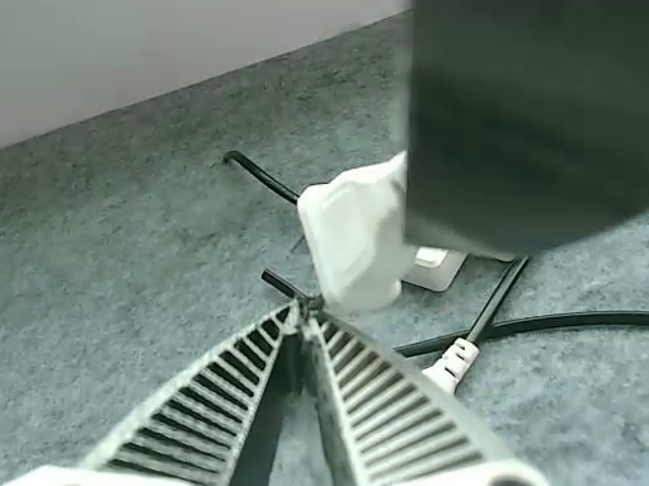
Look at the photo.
The spot at <75, 268> lies at roughly 33 cm from the camera.
The spot at <539, 458> lies at roughly 19 cm from the camera.
The spot at <70, 388> lies at roughly 27 cm from the camera.
The spot at <532, 377> lies at roughly 20 cm from the camera.
The spot at <356, 14> lies at roughly 43 cm from the camera.
